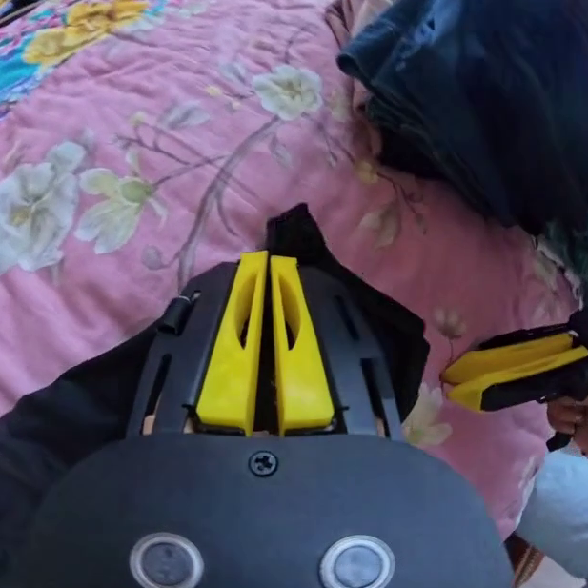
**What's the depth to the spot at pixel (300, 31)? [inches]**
approx. 10.8 inches

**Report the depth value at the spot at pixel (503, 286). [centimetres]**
approx. 26.6 centimetres

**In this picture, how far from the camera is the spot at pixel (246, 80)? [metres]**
approx. 0.234 metres

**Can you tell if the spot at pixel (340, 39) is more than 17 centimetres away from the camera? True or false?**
true

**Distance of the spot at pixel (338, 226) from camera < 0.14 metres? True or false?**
false

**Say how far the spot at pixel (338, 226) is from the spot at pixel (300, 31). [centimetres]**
approx. 33.1 centimetres

